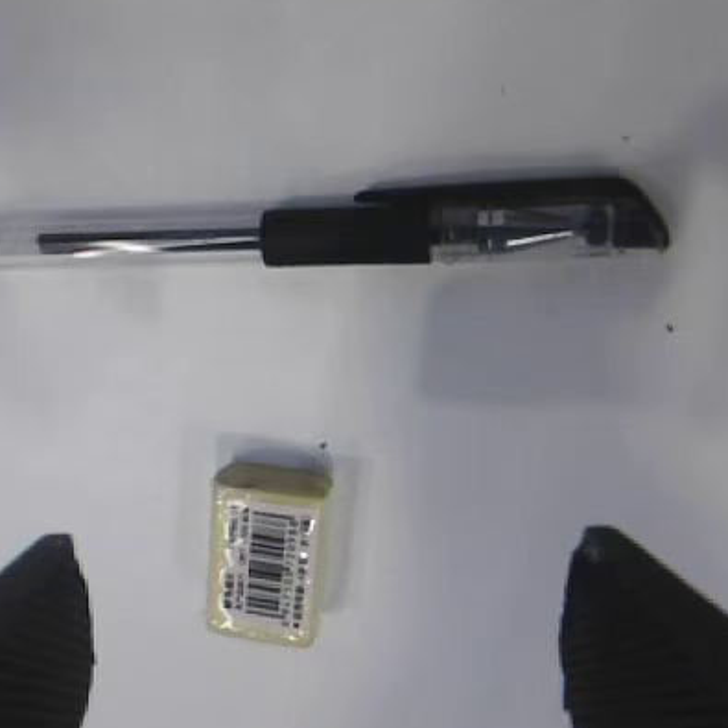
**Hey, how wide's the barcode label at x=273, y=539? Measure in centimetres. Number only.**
1.6

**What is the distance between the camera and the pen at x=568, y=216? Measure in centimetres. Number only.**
15.1

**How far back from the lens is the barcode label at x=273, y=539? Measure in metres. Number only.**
0.171

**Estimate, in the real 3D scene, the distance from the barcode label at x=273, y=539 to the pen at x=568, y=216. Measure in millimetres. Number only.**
79

